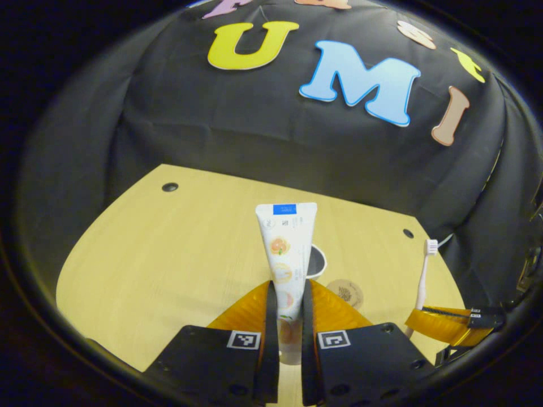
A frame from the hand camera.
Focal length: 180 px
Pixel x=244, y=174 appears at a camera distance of 61 cm.
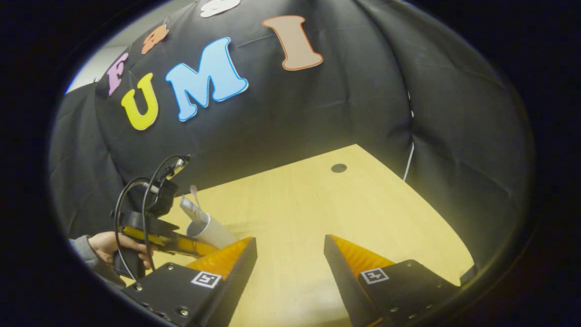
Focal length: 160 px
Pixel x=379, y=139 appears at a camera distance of 58 cm.
